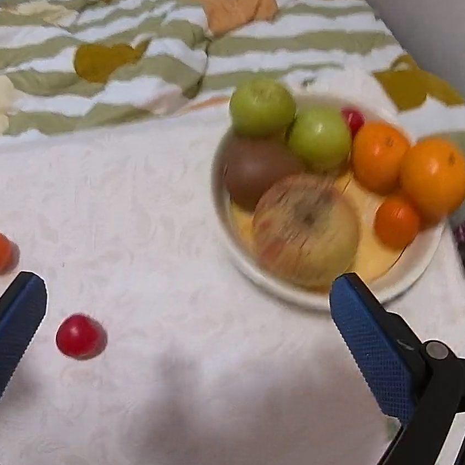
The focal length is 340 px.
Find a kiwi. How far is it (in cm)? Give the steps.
Pixel: (254, 164)
Edges: (225, 186), (283, 143)
Size in the image = sqrt((283 - 225)**2 + (186 - 143)**2) = 72 px
True size ~ 5.6 cm
Distance from the camera = focal length * true size / size in the image = 340 * 5.6 / 72 = 26.4 cm
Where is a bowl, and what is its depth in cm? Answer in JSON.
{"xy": [395, 281], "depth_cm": 19.5}
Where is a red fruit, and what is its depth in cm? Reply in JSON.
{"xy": [81, 339], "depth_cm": 20.9}
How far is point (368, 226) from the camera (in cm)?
24.5
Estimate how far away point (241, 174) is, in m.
0.25
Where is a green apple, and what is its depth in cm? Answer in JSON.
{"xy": [318, 136], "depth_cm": 25.0}
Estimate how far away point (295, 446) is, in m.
0.17
